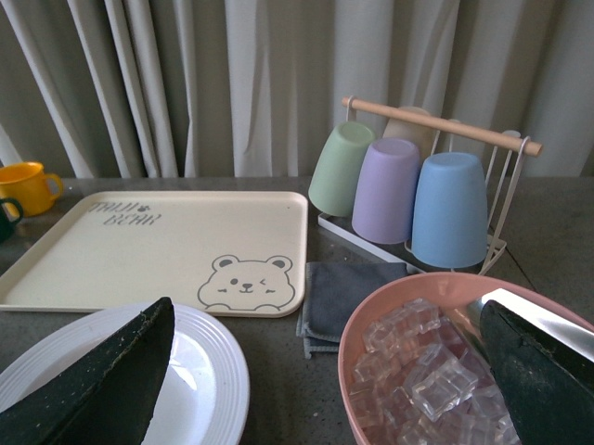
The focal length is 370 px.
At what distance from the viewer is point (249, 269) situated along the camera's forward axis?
0.47m

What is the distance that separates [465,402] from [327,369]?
0.427 ft

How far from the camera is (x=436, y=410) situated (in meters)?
0.25

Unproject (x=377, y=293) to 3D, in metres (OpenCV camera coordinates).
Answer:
(0.064, 0.053, 0.297)

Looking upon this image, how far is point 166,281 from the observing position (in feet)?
1.50

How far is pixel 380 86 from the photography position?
576mm

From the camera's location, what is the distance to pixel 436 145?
18.60 inches

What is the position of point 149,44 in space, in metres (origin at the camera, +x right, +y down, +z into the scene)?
(-0.224, -0.278, 0.557)

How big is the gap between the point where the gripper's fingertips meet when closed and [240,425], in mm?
218

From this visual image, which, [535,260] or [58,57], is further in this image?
[58,57]

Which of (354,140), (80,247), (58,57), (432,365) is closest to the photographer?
(432,365)

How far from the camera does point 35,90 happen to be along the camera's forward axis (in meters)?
0.63

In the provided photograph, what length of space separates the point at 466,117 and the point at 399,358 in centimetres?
48.2

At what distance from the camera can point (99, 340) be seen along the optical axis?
34.9cm

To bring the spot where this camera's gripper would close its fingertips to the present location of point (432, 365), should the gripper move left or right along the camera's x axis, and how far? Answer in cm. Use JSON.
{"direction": "right", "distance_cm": 9.6}

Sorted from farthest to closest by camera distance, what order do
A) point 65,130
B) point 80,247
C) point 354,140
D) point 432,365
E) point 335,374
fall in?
1. point 65,130
2. point 80,247
3. point 354,140
4. point 335,374
5. point 432,365

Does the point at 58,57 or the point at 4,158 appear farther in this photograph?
the point at 4,158

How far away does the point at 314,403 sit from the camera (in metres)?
0.32

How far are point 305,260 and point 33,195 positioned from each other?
458 millimetres

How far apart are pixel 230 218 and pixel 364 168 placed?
9.72 inches

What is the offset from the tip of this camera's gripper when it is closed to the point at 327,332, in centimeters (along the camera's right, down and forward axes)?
(2.2, 8.4, 27.3)

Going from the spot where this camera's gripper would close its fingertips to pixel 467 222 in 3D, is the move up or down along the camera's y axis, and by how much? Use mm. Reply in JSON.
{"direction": "up", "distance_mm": 26}

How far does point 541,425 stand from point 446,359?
0.739 feet

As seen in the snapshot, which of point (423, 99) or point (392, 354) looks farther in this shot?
point (423, 99)

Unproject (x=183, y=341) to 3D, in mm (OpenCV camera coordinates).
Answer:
(-108, 109, 348)

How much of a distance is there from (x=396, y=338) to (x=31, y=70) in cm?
70.2

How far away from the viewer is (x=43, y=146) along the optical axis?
2.284ft
